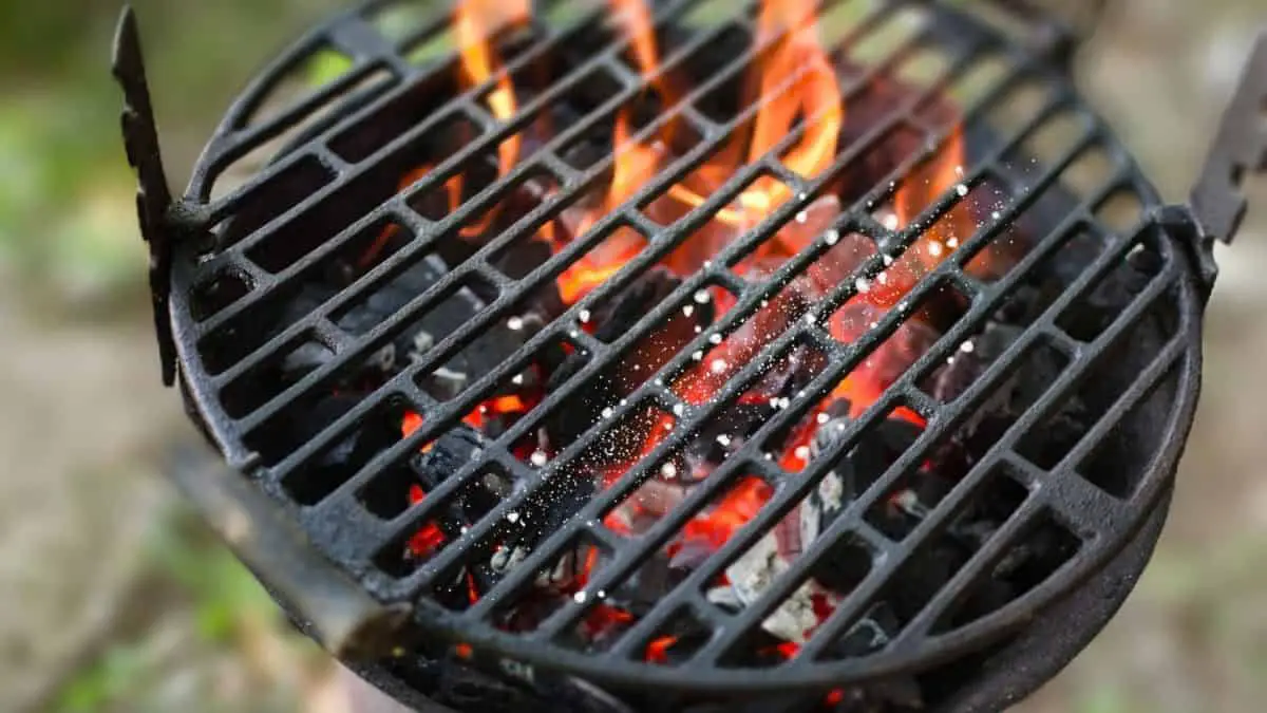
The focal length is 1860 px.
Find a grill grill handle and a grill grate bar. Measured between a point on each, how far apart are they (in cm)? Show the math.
Grill grill handle: at (289, 562), depth ≈ 57.2 cm
Grill grate bar: at (570, 315), depth ≈ 67.6 cm
Gap in the image plane ≈ 11.4 cm
Depth gap = 67.6 − 57.2 = 10.4 cm
Total distance = √(gap in the image plane² + depth gap²) = √(11.4² + 10.4²) = 15.4 cm
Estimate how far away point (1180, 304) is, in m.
0.702
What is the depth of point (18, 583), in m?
1.002
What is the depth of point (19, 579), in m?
1.004
